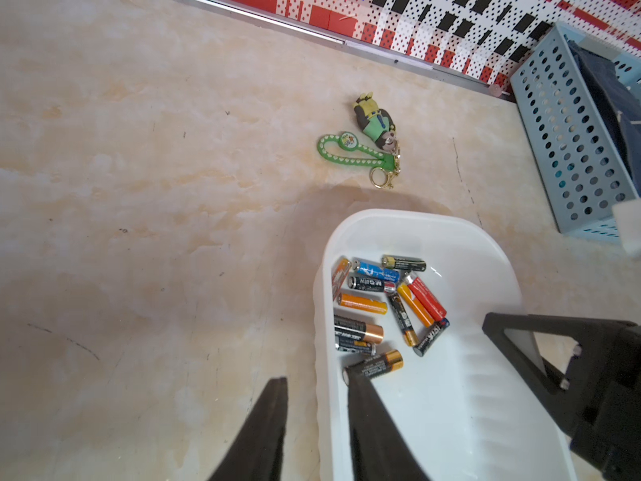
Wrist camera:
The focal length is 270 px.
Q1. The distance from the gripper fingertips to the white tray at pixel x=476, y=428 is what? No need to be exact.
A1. 208 mm

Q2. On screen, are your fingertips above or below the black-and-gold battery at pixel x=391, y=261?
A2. below

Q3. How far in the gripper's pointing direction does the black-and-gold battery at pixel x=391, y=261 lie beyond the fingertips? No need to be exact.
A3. 152 mm

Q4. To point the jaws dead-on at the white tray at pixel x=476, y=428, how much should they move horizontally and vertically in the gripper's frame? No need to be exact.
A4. 133 mm right and 144 mm down

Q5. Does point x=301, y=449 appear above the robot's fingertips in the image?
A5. no

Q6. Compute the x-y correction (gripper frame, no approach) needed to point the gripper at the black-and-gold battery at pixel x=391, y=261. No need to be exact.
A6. 70 mm right and 43 mm down

